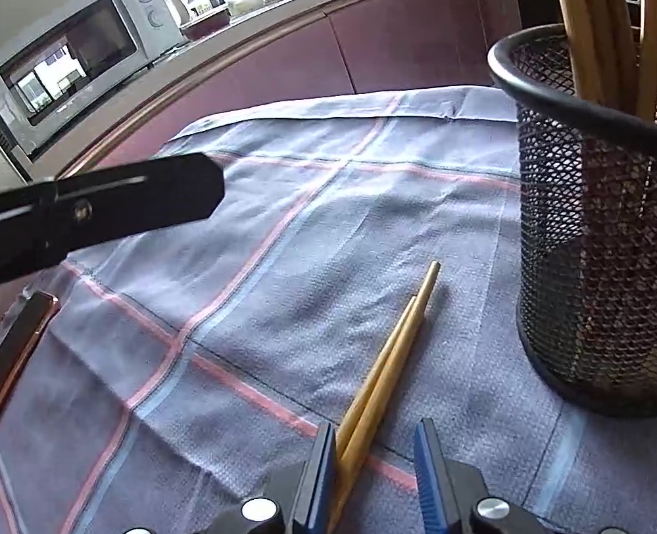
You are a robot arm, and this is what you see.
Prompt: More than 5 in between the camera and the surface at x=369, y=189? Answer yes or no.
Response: yes

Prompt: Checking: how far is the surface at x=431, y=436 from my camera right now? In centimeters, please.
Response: 10.2 cm

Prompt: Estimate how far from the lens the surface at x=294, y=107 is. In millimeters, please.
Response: 355 mm

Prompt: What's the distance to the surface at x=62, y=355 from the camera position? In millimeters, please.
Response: 234 mm

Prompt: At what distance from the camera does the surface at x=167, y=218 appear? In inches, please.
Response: 4.0 in

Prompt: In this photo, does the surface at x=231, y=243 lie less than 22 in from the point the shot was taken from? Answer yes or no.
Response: yes

